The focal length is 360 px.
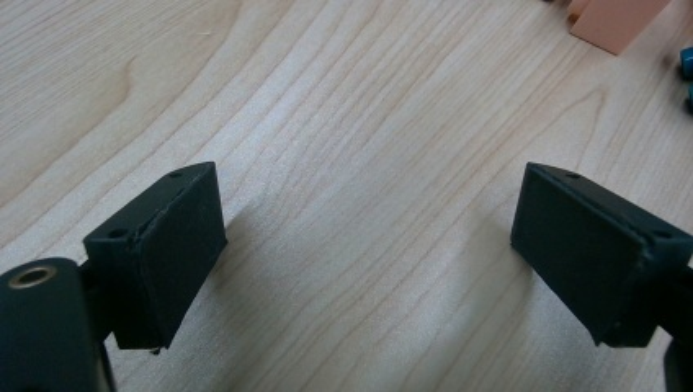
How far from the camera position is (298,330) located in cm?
9.2

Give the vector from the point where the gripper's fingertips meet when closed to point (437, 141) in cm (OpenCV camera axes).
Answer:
(2.4, -1.3, 0.6)

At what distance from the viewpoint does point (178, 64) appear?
0.405 feet

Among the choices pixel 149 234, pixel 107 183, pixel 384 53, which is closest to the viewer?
pixel 149 234

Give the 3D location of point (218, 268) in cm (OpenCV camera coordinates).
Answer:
(-3.5, 2.0, 9.7)

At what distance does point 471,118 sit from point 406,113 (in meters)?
0.022

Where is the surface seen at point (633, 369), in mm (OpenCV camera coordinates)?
(72, 44, 89)

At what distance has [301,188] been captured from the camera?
10.7 cm

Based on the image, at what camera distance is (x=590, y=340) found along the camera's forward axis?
0.092m

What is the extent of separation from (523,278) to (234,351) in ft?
0.261

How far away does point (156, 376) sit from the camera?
0.087 metres

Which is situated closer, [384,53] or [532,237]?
[532,237]

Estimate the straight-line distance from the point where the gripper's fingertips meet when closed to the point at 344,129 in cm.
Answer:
1.9

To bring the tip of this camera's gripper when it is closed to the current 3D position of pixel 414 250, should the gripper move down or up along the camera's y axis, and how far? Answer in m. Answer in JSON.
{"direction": "down", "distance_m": 0.020}

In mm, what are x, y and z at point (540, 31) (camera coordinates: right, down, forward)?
(72, -62, 132)

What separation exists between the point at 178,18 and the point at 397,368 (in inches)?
5.51

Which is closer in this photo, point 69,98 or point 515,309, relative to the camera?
point 515,309

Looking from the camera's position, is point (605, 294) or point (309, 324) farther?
point (309, 324)

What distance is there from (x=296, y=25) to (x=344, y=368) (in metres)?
0.116

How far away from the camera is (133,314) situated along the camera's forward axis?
0.062 m

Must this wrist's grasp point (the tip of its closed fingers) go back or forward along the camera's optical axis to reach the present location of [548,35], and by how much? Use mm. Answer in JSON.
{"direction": "forward", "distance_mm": 24}

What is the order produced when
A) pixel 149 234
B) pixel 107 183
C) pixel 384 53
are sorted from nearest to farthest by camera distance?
pixel 149 234 → pixel 107 183 → pixel 384 53

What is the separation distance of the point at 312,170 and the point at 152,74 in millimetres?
68

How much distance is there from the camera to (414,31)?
0.131 m

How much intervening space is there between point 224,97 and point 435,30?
80 millimetres

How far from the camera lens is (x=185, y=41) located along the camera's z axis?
128 millimetres

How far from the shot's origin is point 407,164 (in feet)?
0.361
